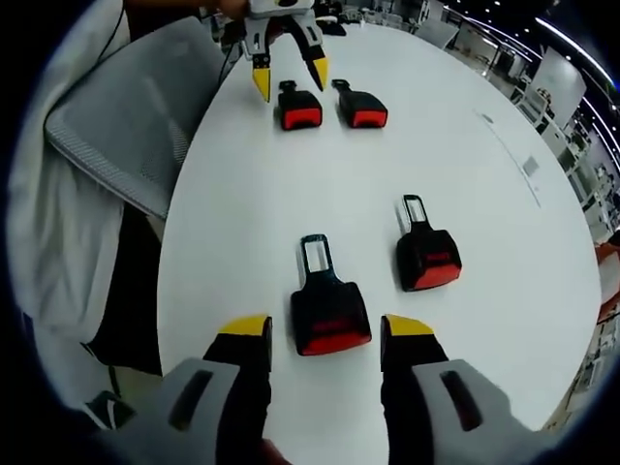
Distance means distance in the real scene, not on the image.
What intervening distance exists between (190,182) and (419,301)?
26.1 cm

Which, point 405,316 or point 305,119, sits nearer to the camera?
point 405,316

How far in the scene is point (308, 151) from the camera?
221 millimetres

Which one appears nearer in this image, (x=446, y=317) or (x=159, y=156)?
(x=446, y=317)

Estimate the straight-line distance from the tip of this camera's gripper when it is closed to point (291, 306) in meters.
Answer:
0.03

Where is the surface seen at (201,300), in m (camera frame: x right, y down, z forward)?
(-0.095, 0.057, 0.143)

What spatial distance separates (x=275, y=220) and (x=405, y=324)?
0.13 meters

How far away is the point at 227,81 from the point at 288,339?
464 millimetres

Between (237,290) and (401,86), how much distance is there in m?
0.48

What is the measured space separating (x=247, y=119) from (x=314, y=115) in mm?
100

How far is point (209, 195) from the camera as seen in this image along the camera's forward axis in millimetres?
189

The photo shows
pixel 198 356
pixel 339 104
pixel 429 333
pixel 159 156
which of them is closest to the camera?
pixel 429 333

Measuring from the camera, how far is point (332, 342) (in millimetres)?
116

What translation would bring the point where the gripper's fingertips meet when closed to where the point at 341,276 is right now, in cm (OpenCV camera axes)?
(1.6, -2.6, 3.5)

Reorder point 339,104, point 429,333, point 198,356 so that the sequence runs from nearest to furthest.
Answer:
point 429,333
point 198,356
point 339,104

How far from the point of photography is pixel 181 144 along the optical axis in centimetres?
23.7

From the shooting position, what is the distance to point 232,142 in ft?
0.74

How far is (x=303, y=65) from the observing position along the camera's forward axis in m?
0.36

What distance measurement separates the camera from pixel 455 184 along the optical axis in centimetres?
21.9

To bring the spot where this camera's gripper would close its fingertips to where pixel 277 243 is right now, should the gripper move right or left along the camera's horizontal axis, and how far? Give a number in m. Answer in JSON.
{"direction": "left", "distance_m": 0.037}

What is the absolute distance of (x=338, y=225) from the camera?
181mm

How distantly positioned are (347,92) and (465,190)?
21.2 centimetres

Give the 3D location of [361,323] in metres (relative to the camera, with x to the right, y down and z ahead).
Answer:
(0.029, 0.059, 0.120)

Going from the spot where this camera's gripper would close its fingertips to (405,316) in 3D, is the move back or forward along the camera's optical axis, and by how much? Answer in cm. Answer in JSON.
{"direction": "forward", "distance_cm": 2.2}

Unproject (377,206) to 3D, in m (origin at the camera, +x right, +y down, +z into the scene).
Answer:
(0.059, -0.024, 0.193)

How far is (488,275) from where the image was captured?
0.544ft

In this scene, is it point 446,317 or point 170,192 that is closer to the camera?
point 446,317
